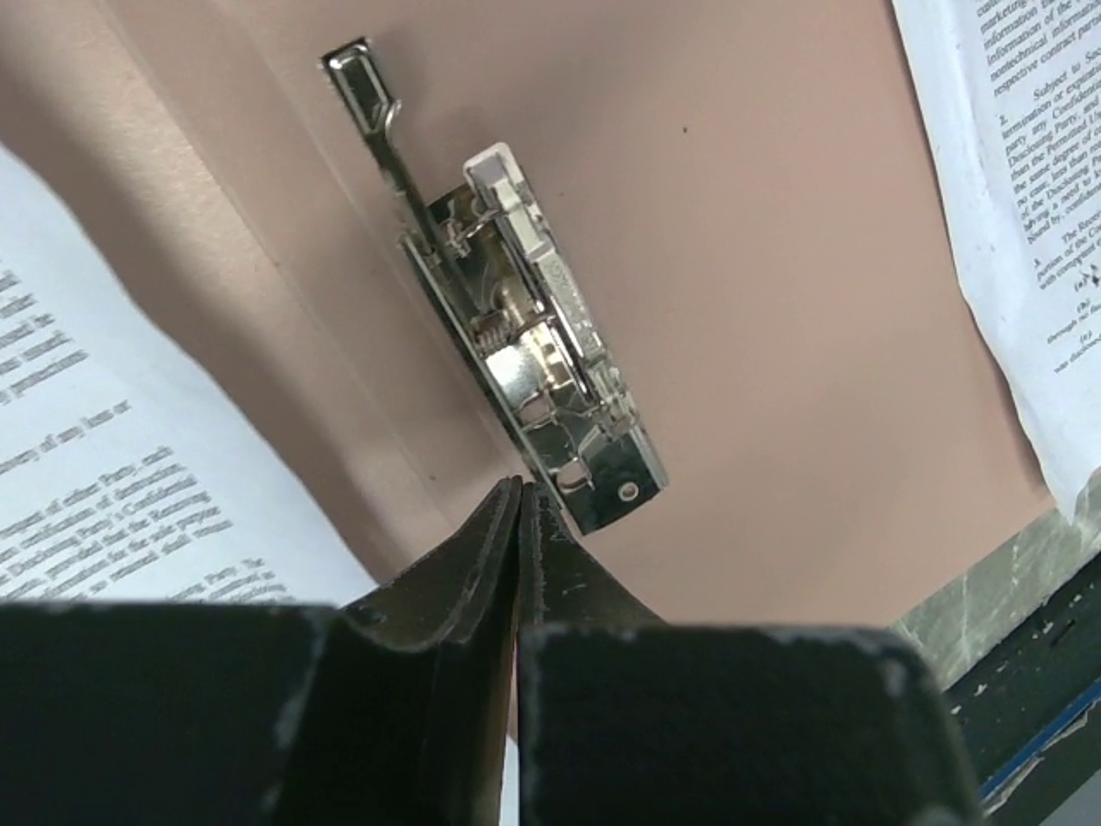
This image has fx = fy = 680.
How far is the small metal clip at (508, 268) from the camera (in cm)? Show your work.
Actual size ≈ 3.0 cm
Endpoints: (436, 304), (558, 245)
Apparent size = sqrt((558 - 436)^2 + (304 - 245)^2) = 136 px
Distance = focal length * actual size / apparent size = 680 * 3.0 / 136 = 15.0 cm
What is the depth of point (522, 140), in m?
0.152
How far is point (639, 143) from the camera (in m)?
0.160
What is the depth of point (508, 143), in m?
0.151
